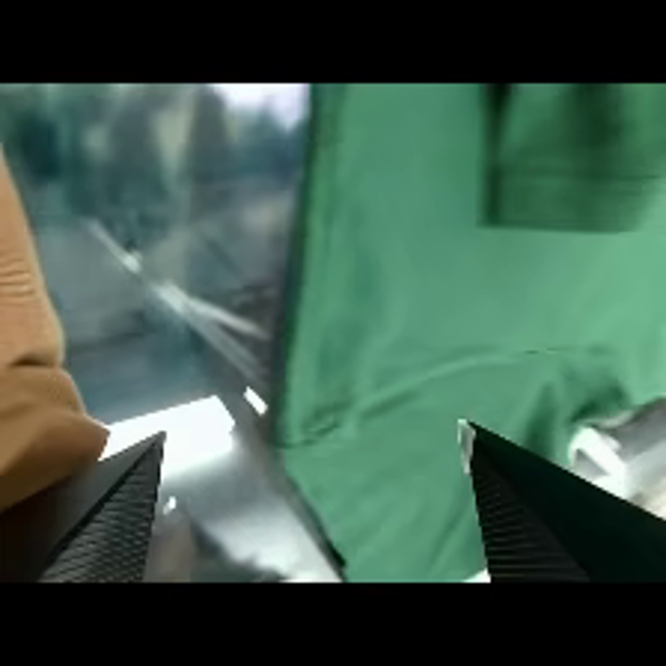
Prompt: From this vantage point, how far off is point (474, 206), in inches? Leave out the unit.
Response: 10.5

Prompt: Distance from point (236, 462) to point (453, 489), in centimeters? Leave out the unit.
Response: 14.2

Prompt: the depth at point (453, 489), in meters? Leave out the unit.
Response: 0.356

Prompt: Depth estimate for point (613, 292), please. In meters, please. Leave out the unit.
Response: 0.355

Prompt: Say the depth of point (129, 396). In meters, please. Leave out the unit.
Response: 0.216

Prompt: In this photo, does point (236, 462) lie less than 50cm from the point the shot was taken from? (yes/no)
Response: yes

